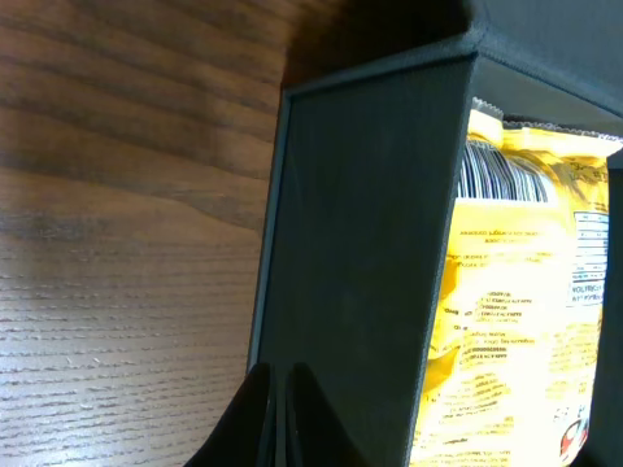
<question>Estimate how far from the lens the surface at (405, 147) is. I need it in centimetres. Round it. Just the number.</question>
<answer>11</answer>
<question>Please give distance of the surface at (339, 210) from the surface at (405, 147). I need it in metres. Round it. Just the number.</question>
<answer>0.03</answer>
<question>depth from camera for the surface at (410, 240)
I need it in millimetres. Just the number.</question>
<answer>105</answer>
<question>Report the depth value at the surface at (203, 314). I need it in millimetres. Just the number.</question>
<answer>156</answer>
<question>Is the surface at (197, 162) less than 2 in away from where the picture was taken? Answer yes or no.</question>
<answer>no</answer>
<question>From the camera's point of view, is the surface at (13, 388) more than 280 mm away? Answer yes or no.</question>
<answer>no</answer>
